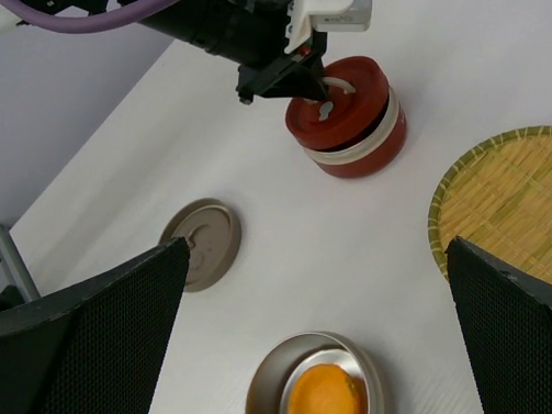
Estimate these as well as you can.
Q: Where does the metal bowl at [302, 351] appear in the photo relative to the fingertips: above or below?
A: below
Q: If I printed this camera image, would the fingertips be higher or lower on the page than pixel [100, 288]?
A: higher
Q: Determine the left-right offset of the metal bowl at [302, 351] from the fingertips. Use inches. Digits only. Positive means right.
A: -0.7
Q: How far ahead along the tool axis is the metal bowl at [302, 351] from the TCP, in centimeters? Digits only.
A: 5.0
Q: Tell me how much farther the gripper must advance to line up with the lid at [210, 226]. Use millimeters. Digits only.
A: 221
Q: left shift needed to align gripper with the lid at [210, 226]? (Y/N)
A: Y
